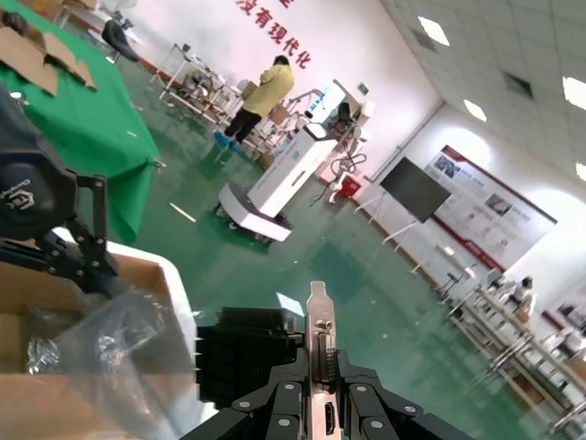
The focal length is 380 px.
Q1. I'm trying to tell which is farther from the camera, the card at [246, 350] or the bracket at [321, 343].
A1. the card

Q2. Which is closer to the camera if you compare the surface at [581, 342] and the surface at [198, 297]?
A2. the surface at [198, 297]

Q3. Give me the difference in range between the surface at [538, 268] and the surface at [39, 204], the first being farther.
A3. around 5.70m

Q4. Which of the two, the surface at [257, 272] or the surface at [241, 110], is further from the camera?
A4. the surface at [241, 110]

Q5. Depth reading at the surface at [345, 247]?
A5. around 5.27m

